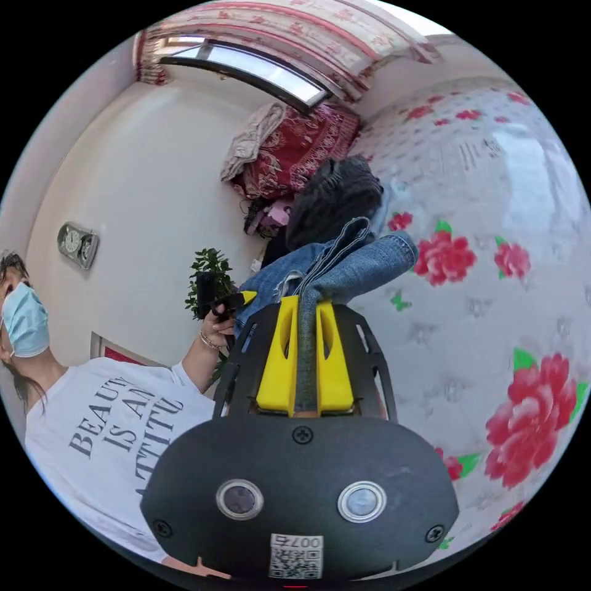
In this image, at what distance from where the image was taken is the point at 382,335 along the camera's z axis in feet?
1.18

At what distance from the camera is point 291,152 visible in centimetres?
90.0

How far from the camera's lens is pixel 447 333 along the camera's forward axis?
24.2cm

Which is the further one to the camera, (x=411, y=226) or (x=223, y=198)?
(x=223, y=198)

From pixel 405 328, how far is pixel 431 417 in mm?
188

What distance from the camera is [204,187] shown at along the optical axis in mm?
1124

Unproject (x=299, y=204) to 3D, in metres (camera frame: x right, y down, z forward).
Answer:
(0.012, -0.329, 0.528)

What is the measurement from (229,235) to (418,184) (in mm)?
1330

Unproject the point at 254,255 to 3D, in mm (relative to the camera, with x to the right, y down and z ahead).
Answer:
(-357, -406, 1426)

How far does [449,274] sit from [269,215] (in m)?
1.04

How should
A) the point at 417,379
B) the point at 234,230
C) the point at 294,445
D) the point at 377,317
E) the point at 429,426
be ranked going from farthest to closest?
the point at 234,230
the point at 377,317
the point at 417,379
the point at 429,426
the point at 294,445

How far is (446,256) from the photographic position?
287 millimetres

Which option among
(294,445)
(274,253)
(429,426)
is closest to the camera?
(294,445)

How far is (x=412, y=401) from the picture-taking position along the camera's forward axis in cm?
24.5

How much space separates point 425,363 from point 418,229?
1.123ft

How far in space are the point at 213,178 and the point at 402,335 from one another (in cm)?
165.8

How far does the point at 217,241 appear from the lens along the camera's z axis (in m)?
1.28

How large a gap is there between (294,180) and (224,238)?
0.74m

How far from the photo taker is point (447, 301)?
263 mm

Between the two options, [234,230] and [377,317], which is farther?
[234,230]

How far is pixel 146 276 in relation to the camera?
3.506 feet

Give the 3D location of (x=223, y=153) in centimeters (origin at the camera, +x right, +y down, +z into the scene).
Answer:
(-63.5, -130.3, 109.5)

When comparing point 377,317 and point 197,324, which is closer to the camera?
point 377,317
